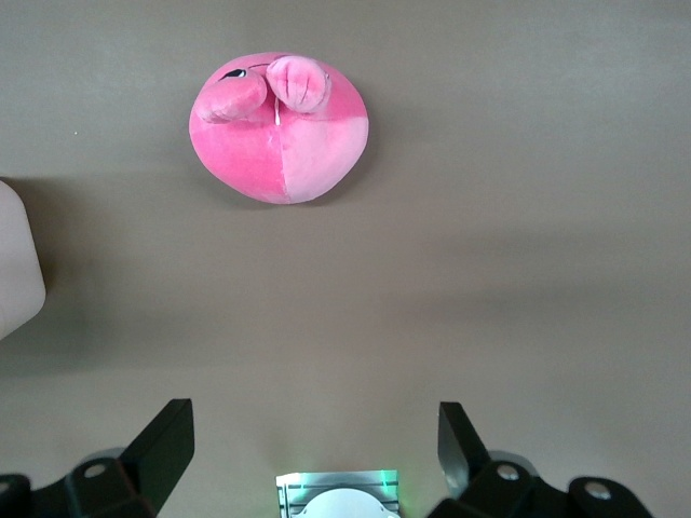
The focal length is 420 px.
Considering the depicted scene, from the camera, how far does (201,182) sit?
533mm

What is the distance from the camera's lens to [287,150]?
389mm

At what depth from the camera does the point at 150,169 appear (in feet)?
1.731

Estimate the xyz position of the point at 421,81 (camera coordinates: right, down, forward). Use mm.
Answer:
(88, -216, 501)

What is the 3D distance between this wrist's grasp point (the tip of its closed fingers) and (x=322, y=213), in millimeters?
401

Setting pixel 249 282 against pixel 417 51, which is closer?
pixel 417 51

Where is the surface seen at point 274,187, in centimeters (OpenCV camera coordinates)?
(-7.4, -7.4, 42.3)

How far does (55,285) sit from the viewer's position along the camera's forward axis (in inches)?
22.44

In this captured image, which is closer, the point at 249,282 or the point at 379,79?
the point at 379,79

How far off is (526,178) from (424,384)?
323 mm

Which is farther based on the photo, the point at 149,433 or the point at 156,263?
the point at 156,263

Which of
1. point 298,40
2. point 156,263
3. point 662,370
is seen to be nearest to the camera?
point 298,40

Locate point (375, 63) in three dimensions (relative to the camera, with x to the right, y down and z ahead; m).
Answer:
(0.032, -0.235, 0.495)

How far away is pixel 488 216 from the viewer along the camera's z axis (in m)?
0.548

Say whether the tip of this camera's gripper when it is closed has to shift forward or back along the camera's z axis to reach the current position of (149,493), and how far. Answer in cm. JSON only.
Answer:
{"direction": "back", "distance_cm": 4.5}

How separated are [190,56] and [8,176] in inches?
11.18

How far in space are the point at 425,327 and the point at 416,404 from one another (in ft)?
0.416

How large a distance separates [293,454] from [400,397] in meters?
0.194

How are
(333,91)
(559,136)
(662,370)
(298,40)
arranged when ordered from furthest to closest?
1. (662,370)
2. (559,136)
3. (298,40)
4. (333,91)

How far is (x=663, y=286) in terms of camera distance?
0.576 m

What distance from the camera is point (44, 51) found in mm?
488

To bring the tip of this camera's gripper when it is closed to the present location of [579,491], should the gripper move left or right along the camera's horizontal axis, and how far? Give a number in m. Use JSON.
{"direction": "right", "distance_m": 0.065}

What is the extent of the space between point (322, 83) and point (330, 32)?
0.194m

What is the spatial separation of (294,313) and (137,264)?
0.727 ft

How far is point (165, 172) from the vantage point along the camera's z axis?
0.529 m

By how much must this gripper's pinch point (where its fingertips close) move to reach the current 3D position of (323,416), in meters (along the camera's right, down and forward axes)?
(-0.027, 0.176, 0.469)

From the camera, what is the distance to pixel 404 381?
0.616 meters
